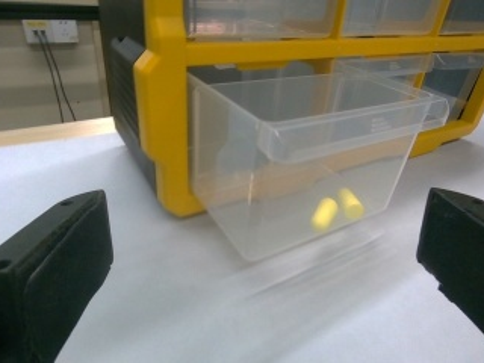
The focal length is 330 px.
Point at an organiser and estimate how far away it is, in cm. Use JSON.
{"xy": [303, 138], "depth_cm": 13.2}
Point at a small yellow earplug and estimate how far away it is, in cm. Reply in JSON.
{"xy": [325, 212], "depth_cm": 18.2}
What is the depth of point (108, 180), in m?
0.274
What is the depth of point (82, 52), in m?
1.235
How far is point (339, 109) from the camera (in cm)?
23.7
